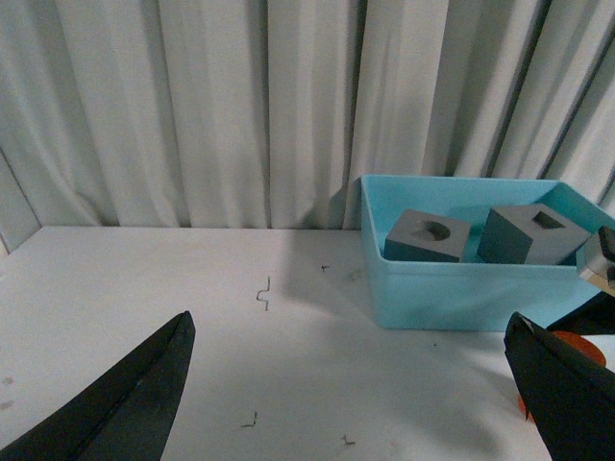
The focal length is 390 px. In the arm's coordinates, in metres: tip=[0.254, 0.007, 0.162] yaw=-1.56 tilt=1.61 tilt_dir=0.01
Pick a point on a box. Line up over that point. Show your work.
Box: at (452, 299)
Spot straight below the gripper: below the image
Error right in the image ≈ 0.163 m
Error up in the image ≈ 0.265 m
Image right, in the arm's axes = (cos(yaw), sin(yaw)) = (cos(-1.56), sin(-1.56)) = (0.011, -1.000)
Image up, in the arm's axes = (-sin(yaw), cos(yaw)) = (1.000, 0.011)
Move = error right × image right + error up × image up = 0.163 × (0.011, -1.000) + 0.265 × (1.000, 0.011) = (0.267, -0.160) m
Target = tip + move = (0.254, 0.007) + (0.267, -0.160) = (0.521, -0.153) m
Length of the move = √(0.267² + (-0.160)²) = 0.311 m
Lined up to begin with (within 0.02 m)? 0.311 ≥ 0.02, so no
